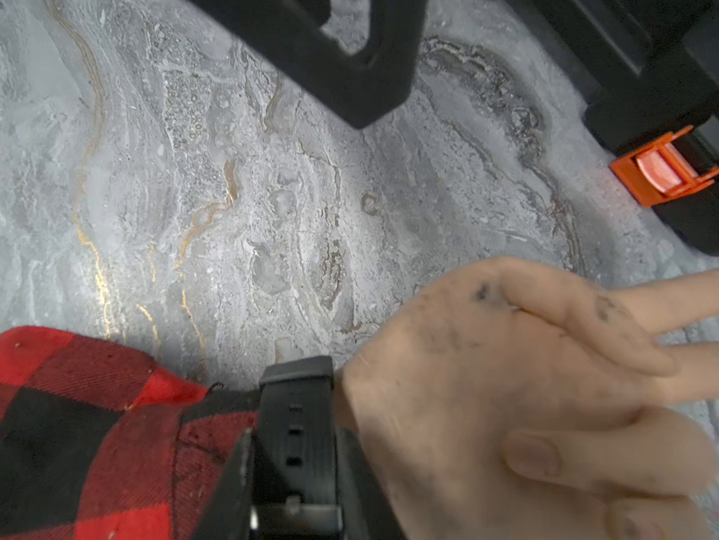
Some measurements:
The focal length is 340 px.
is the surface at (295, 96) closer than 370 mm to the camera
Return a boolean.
True

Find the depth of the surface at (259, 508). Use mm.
~79 mm.

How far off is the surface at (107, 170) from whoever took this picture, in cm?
~18.5 cm.

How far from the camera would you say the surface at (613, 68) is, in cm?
~24.7 cm.

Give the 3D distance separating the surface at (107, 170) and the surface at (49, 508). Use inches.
~6.6 in.

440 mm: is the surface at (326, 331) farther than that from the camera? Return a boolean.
False

